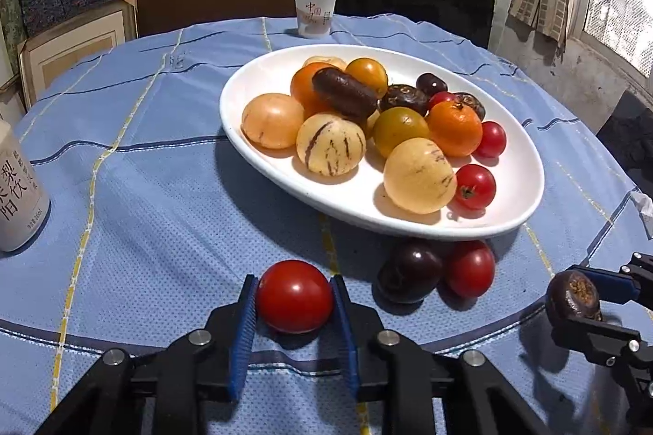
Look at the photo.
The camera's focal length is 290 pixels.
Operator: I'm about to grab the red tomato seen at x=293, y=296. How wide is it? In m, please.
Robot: About 0.029 m
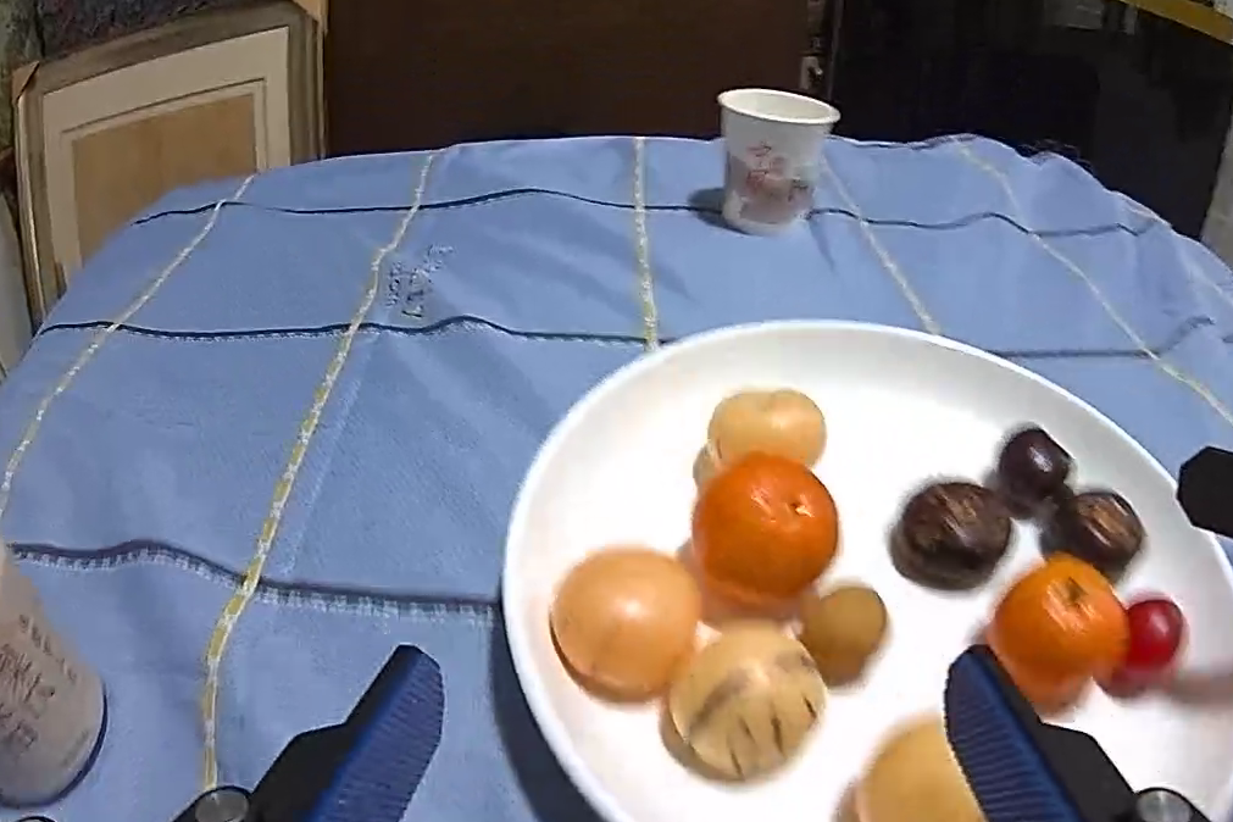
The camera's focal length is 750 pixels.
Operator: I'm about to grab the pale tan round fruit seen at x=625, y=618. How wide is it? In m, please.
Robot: About 0.039 m
